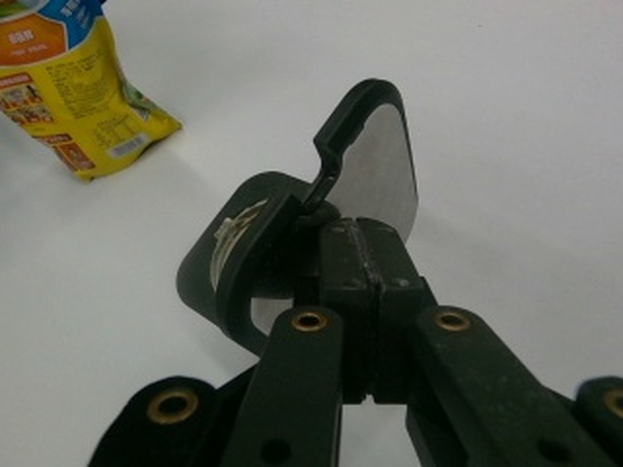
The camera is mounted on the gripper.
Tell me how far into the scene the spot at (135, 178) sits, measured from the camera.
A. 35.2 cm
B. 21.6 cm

A

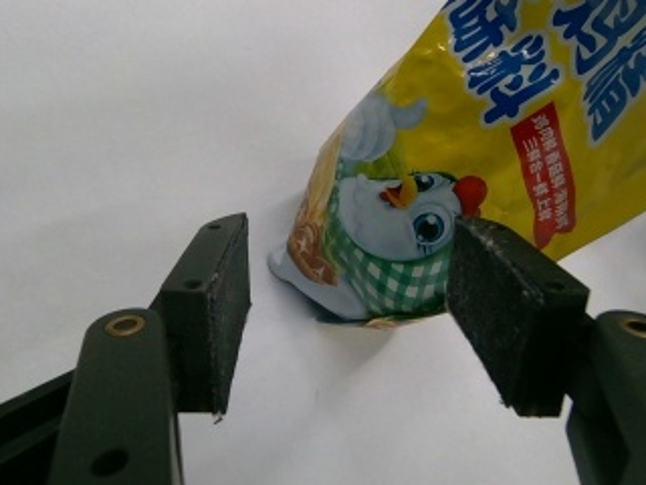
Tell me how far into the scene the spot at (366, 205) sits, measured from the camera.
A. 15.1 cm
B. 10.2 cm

A

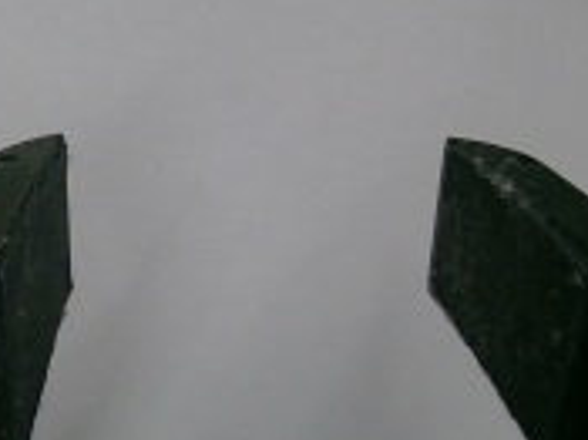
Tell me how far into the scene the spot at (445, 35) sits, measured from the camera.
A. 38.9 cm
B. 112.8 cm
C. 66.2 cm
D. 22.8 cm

D

